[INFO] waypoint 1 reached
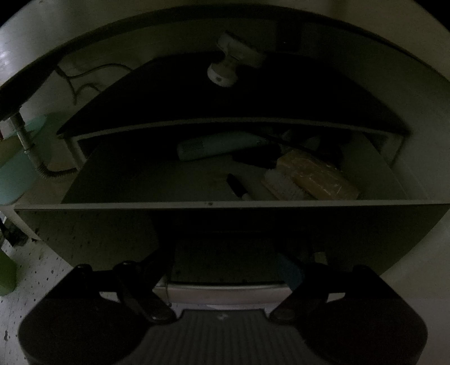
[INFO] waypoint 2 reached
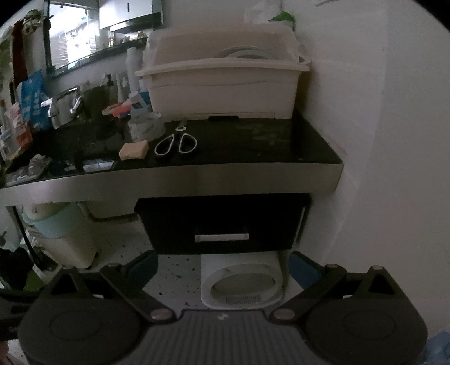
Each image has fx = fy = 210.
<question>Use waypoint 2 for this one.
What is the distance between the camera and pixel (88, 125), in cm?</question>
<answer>56.7 centimetres</answer>
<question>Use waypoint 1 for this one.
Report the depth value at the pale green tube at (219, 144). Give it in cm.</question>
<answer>30.5 centimetres</answer>
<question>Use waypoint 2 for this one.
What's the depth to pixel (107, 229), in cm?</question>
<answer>121.3 centimetres</answer>
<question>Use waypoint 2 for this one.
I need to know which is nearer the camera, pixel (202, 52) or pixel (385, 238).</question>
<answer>pixel (385, 238)</answer>
